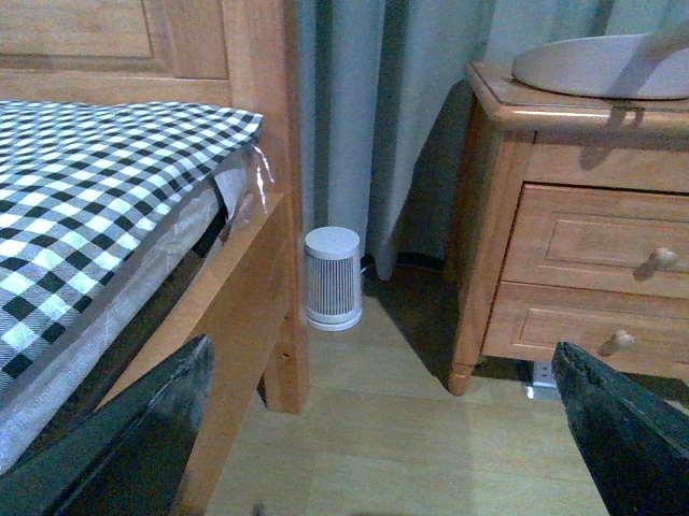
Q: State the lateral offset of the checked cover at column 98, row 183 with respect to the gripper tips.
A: left 157 mm
